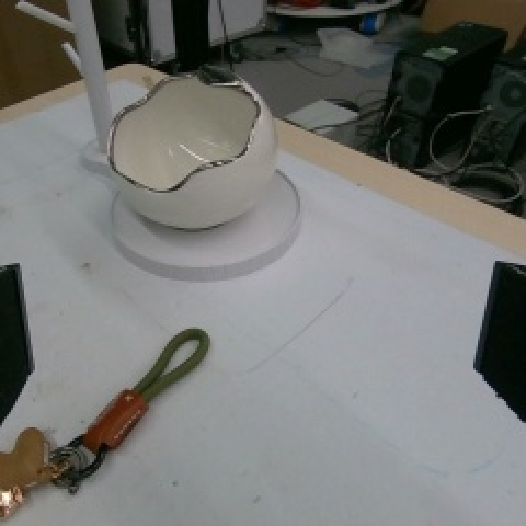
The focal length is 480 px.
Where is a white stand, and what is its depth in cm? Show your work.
Location: (213, 255)
Edges: (118, 245), (298, 220)
Size in pixels = √((298 − 118)² + (245 − 220)²) = 182 px
True size ≈ 14.9 cm
Distance = focal length × true size / size in pixels = 480 × 14.9 / 182 = 39.3 cm
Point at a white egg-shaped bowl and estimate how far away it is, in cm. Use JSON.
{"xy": [193, 136], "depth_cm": 41.9}
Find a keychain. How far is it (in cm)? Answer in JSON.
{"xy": [16, 472], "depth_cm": 25.4}
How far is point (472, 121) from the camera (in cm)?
155.6
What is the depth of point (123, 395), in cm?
28.1
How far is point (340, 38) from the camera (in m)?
2.535
